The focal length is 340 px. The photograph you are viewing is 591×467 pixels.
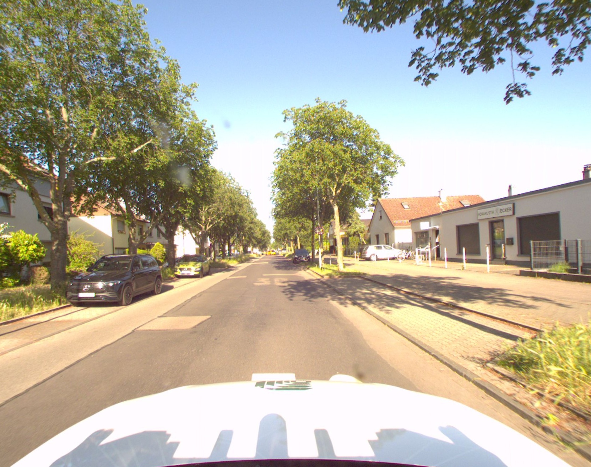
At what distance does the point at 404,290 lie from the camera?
11.6 meters

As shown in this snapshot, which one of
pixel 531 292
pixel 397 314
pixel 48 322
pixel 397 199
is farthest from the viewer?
pixel 397 199

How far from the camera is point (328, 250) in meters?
68.8

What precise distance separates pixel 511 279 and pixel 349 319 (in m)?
8.24

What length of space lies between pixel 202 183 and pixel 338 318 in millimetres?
14310

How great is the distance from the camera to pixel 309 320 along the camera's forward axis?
7.47m

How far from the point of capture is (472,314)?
7381 mm

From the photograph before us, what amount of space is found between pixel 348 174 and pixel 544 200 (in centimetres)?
936

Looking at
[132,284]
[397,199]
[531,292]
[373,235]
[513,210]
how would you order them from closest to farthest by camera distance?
1. [531,292]
2. [132,284]
3. [513,210]
4. [397,199]
5. [373,235]

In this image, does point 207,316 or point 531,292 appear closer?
point 207,316

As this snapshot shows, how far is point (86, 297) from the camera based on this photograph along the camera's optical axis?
10.3 m

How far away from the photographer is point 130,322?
25.8ft

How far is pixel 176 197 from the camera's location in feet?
62.7

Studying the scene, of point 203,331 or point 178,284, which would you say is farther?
point 178,284

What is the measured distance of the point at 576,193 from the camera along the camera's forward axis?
47.7ft

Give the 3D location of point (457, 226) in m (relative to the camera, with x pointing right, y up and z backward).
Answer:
(10.69, 0.45, -23.42)

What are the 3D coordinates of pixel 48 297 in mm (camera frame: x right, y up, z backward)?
(-8022, -2049, -10688)

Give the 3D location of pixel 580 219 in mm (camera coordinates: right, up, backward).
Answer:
(11308, 522, -14359)

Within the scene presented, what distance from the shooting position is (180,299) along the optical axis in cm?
1136

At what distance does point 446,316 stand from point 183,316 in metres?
6.00

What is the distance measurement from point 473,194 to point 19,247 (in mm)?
41372

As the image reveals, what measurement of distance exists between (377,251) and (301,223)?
77.7 ft
